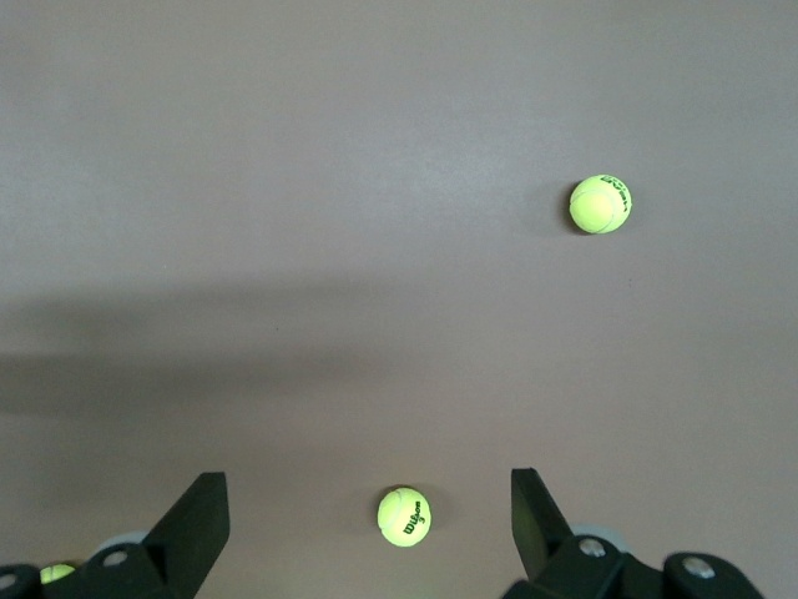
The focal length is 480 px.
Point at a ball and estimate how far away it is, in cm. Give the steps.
Pixel: (600, 199)
Edge pixels: (570, 204), (631, 204)
Span in the image = 631 - 570 = 61 px
True span ≈ 6.5 cm
Distance = focal length · true span / span in the image = 480 · 6.5 / 61 = 51.1 cm
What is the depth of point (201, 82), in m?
0.55
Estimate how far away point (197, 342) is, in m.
0.60
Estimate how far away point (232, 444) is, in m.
0.63
